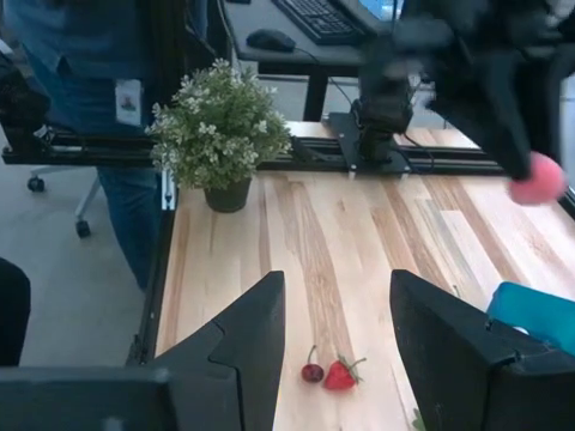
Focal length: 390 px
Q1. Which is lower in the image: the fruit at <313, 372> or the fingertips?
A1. In the image, the fruit at <313, 372> appears lower than the fingertips.

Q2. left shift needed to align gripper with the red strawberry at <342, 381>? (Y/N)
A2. N

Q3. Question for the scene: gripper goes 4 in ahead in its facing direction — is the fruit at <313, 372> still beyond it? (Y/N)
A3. Y

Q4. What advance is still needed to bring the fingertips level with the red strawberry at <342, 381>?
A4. About 0.242 m along the axis.

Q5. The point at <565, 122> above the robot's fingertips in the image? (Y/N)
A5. Y.

